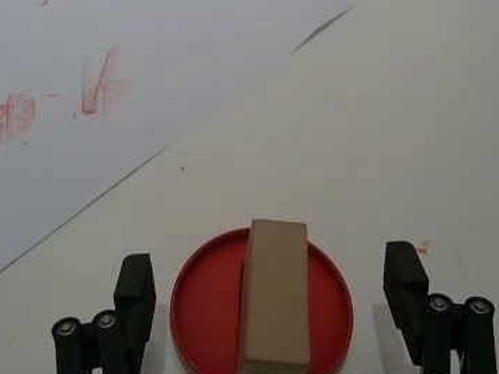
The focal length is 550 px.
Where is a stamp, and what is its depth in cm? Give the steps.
Position in the image: (277, 295)
Endpoints: (243, 299), (307, 299)
Apparent size = 307 - 243 = 64 px
Physical size ≈ 1.9 cm
Distance from the camera = focal length × physical size / apparent size = 550 × 1.9 / 64 = 16.3 cm
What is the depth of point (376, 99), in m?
0.29
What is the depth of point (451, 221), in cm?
24.3
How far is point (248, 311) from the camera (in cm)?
16.1
